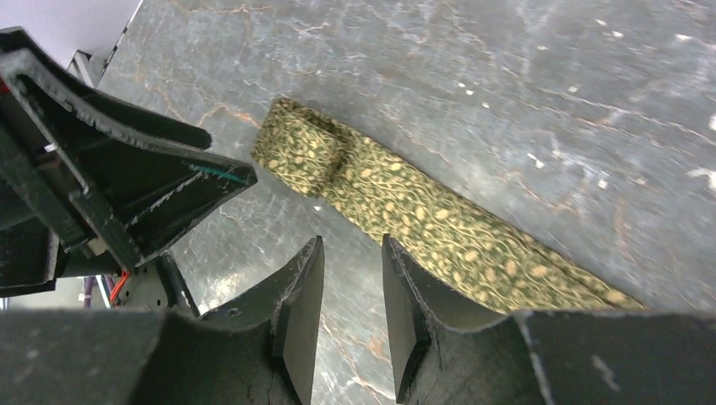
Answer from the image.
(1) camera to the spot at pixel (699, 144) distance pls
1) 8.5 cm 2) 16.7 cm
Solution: 2
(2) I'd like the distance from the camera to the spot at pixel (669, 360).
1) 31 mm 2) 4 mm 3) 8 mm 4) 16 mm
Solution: 1
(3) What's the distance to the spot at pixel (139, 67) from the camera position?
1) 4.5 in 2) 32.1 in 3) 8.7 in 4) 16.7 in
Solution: 4
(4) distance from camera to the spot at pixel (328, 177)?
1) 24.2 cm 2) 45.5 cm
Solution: 1
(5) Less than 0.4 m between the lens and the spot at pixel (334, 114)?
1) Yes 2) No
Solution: 1
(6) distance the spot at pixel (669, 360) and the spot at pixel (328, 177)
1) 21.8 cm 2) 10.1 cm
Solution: 1
